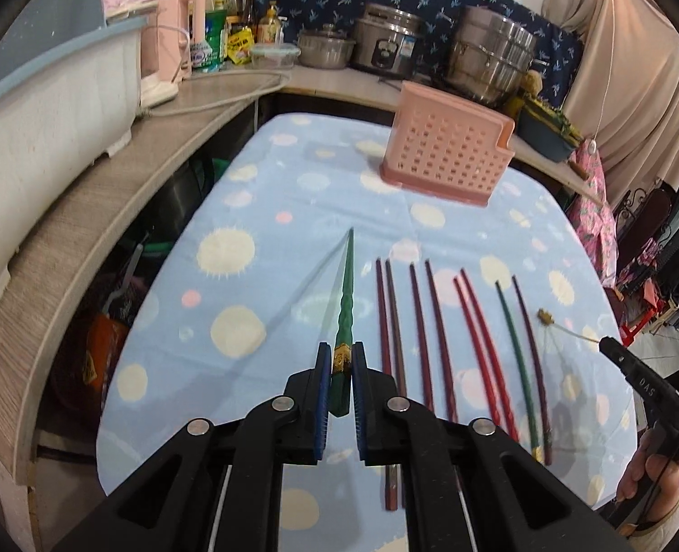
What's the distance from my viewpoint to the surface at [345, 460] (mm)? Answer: About 172 mm.
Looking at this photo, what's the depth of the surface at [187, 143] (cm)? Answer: 27.5 cm from the camera.
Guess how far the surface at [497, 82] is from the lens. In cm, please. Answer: 58.8 cm or so.
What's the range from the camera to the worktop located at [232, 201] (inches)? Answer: Estimated at 12.3 in.
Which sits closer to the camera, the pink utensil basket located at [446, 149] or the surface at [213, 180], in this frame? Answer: The closer one is the pink utensil basket located at [446, 149].
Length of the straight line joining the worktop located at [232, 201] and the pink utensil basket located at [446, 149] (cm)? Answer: That's roughly 28.7 cm.
